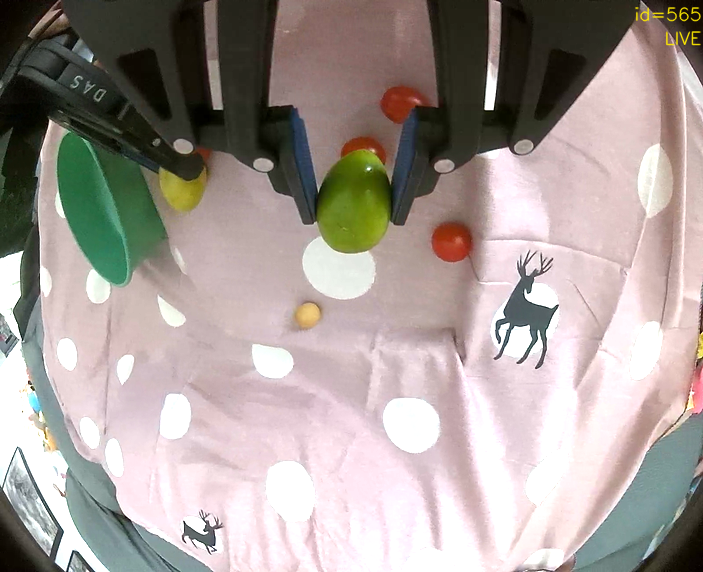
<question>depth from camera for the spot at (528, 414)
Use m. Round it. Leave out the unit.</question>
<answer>0.20</answer>
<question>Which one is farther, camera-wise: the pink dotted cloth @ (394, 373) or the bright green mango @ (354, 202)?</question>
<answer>pink dotted cloth</answer>
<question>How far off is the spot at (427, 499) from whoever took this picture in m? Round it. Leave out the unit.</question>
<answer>0.22</answer>
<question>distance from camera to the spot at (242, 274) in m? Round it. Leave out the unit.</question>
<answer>0.27</answer>
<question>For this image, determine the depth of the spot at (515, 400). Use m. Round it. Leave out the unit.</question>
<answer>0.21</answer>
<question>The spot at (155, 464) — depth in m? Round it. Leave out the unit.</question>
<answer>0.24</answer>
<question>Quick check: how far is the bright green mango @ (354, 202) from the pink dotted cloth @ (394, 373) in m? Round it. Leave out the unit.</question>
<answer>0.20</answer>
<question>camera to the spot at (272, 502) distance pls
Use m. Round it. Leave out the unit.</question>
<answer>0.22</answer>
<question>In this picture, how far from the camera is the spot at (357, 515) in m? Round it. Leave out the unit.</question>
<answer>0.21</answer>
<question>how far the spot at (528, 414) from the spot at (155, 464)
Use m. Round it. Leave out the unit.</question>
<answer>0.47</answer>
